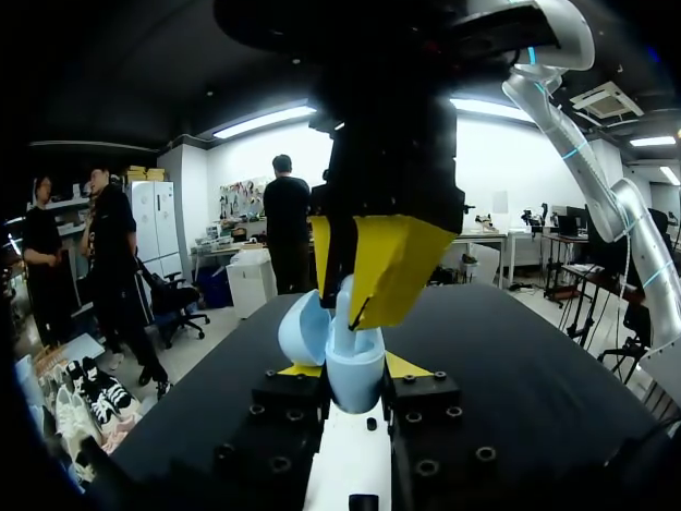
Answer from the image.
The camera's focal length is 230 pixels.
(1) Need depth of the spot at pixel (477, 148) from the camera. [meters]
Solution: 2.6 meters
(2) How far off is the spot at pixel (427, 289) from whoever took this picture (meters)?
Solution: 0.6 meters
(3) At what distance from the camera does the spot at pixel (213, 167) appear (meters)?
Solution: 3.4 meters
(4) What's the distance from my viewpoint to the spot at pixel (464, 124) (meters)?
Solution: 2.6 meters
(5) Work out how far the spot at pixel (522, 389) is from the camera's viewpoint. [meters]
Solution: 0.2 meters
